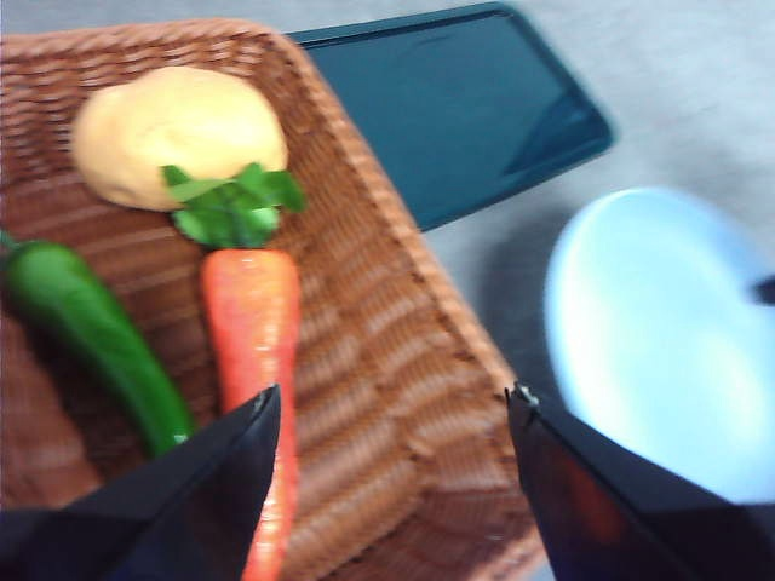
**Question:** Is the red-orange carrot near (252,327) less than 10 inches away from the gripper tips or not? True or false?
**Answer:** True.

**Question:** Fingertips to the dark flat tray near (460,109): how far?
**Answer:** It measures 12.8 inches.

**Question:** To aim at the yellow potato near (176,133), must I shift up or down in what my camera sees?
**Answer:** Direction: up.

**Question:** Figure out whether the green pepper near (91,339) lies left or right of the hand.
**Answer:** Left, no doubt.

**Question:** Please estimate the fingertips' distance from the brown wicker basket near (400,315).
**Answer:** approx 5.5 inches

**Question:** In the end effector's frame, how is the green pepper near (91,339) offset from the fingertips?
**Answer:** The TCP reaches the green pepper near (91,339) after a tool-frame translation of 4.8 inches to the left, 0.9 inches down and 3.3 inches forward.

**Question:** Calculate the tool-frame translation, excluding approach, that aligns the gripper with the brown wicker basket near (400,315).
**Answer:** The gripper should go 0.1 inches to the right and 1.4 inches down.

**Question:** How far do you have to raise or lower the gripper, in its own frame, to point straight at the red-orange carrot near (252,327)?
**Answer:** The up/down offset of the red-orange carrot near (252,327) from the tool axis, in the gripper's frame, is 1.0 inches down.

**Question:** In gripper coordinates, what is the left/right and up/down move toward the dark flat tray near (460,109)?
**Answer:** The in-plane displacement from the gripper axis to the dark flat tray near (460,109) amounts to 1.9 inches to the right and 2.2 inches up.

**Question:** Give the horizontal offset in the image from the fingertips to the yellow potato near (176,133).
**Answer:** Probably 3.8 inches to the left.

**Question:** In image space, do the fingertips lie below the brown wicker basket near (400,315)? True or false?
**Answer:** True.

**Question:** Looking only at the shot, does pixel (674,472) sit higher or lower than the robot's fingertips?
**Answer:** In the shot, pixel (674,472) appears lower than the robot's fingertips.

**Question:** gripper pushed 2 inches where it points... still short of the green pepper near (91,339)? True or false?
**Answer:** True.

